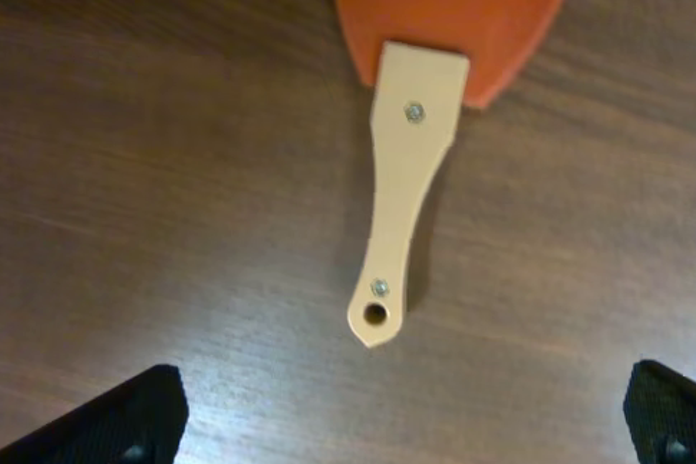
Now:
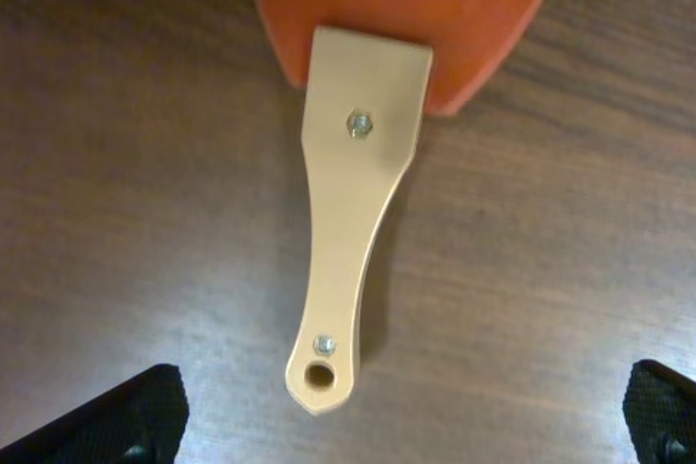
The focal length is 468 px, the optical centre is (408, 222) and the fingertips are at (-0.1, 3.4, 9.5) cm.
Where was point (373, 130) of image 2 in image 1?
[424, 117]
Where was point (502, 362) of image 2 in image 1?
[522, 312]
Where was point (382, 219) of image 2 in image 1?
[428, 186]
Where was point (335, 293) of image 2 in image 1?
[390, 246]
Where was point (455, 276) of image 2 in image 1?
[483, 237]
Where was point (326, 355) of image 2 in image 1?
[381, 296]
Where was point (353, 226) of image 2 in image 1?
[406, 190]
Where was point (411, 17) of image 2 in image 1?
[454, 35]
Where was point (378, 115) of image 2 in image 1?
[427, 106]
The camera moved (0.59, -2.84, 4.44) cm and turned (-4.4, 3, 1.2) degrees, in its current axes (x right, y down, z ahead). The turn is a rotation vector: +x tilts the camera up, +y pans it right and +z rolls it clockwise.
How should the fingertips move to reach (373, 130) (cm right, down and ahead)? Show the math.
Same point in image 1: (424, 117)
Lens distortion: small
Without the rotation = (424, 117) rotated by (4.4, -3, -1.2) degrees = (397, 78)
Shift in y = 78 - 130 = -52 px
Pixels from centre = 78 - 222 = -144 px
Depth = (focal length × move down - pixels from centre × move ahead) / shift = (468 × (-2.84) - (-144) × 4.44) / (-52) = (-1329.12 - (-639.36)) / (-52) = -689.76 / (-52) = 13.3 cm
Right of the camera = (x - centre x) × depth / focal length = (373 - 408) × 13.3 / 468 = -1.0 cm
Down from the camera = (y - centre y) × depth / focal length = (130 - 222) × 13.3 / 468 = -2.6 cm
From the fingertips = (right, down, depth) - fingertips = (-1.0, -2.6, 13.3) - (-0.1, 3.4, 9.5) = (-0.9, -6.0, 3.8) cm
If I closed now, would that point be between the fingertips? no
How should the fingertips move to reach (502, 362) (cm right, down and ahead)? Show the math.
Same point in image 1: (522, 312)
Lens distortion: small
Without the rotation = (522, 312) rotated by (4.4, -3, -1.2) degrees = (497, 272)
Shift in y = 272 - 362 = -90 px
Pixels from centre = 272 - 222 = 50 px
Depth = (focal length × move down - pixels from centre × move ahead) / shift = (468 × (-2.84) - 50 × 4.44) / (-90) = (-1329.12 - 222) / (-90) = -1551.12 / (-90) = 17.2 cm
Right of the camera = (x - centre x) × depth / focal length = (502 - 408) × 17.2 / 468 = 3.5 cm
Down from the camera = (y - centre y) × depth / focal length = (362 - 222) × 17.2 / 468 = 5.1 cm
From the fingertips = (right, down, depth) - fingertips = (3.5, 5.1, 17.2) - (-0.1, 3.4, 9.5) = (3.6, 1.7, 7.7) cm
If I closed now, would that point be between the fingertips? no
